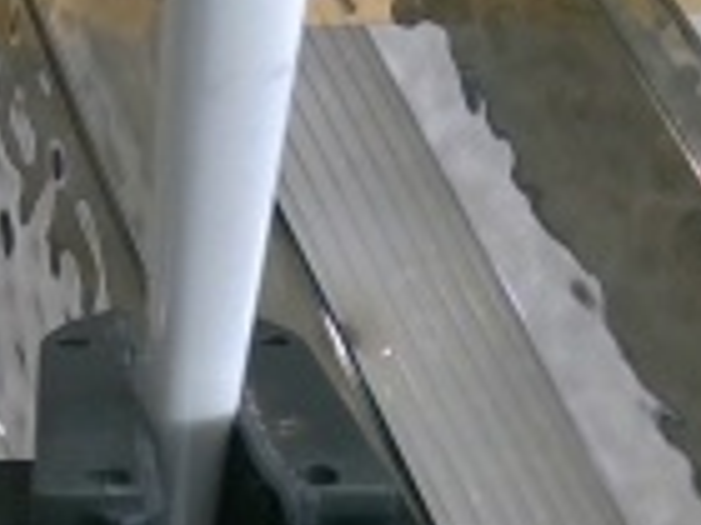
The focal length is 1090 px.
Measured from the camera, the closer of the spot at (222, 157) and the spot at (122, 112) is the spot at (222, 157).
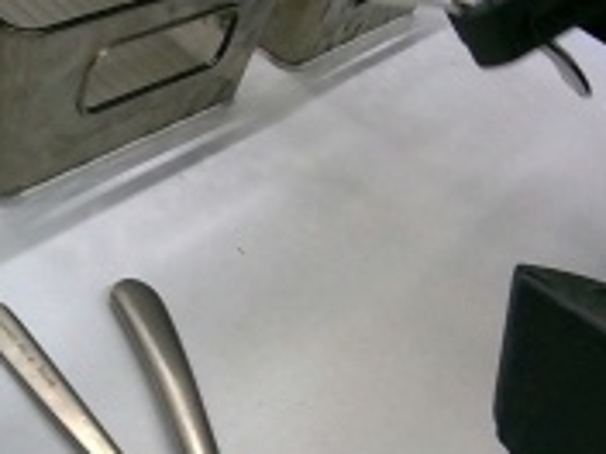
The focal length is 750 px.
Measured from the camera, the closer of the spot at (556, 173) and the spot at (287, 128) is the spot at (287, 128).
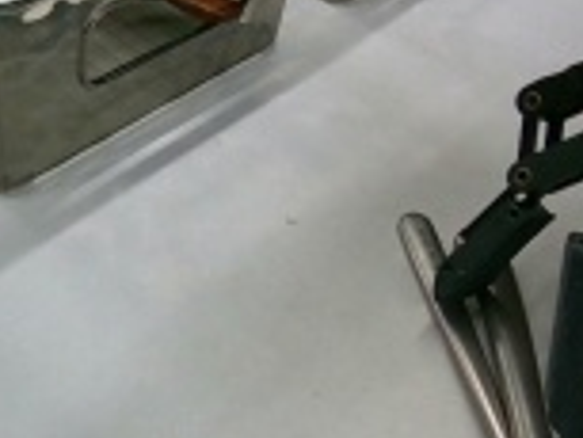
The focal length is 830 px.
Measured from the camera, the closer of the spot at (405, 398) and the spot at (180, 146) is the spot at (405, 398).
